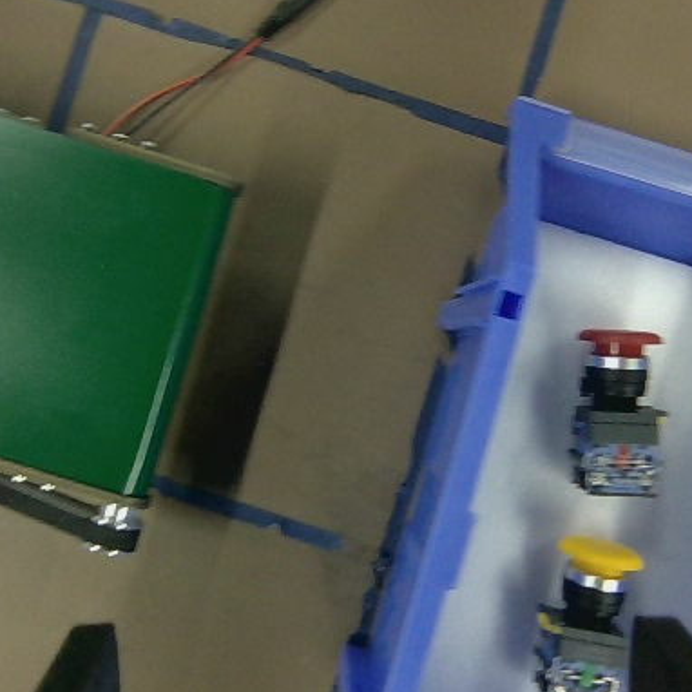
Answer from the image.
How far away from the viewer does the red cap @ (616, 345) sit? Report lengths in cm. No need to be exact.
39 cm.
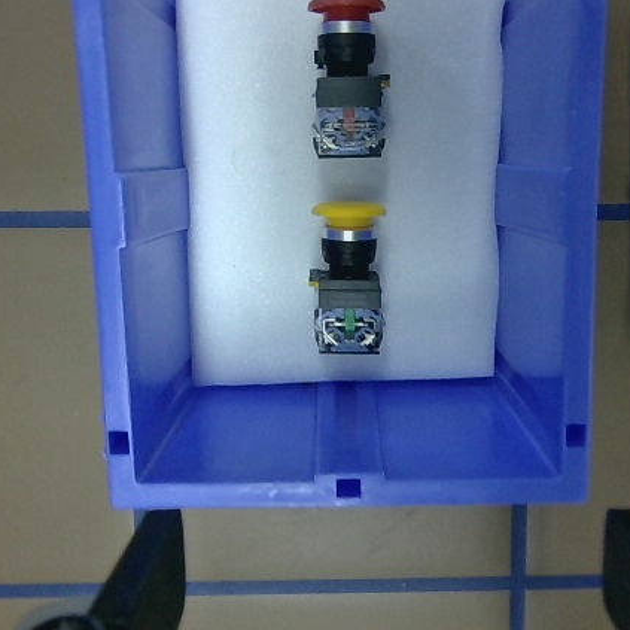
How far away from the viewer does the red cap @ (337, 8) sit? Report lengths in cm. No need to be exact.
33 cm.
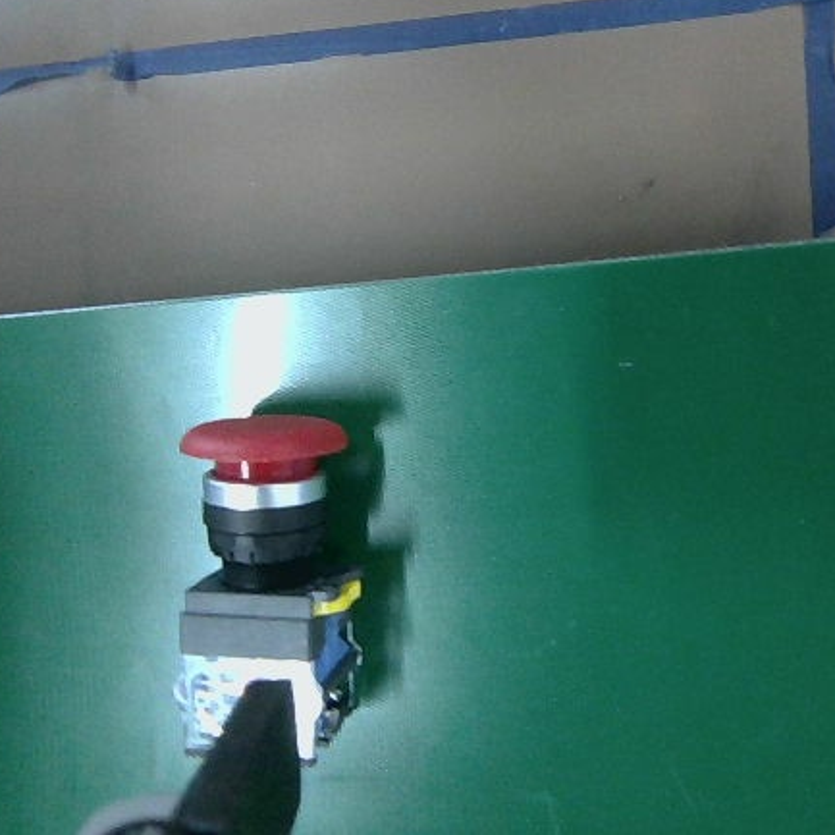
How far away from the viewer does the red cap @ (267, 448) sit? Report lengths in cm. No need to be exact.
21 cm.
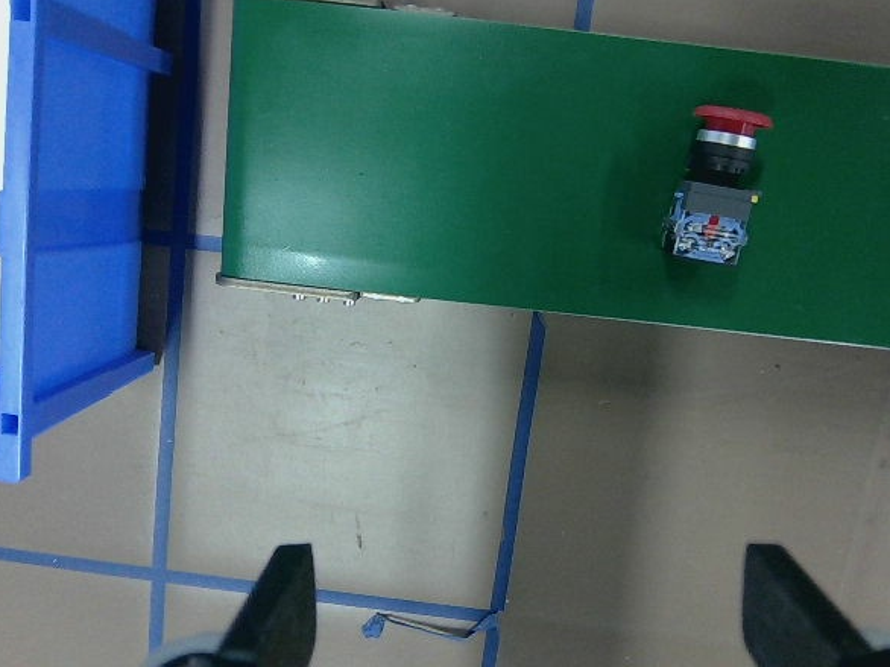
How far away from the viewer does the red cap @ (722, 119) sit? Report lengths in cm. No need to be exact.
36 cm.
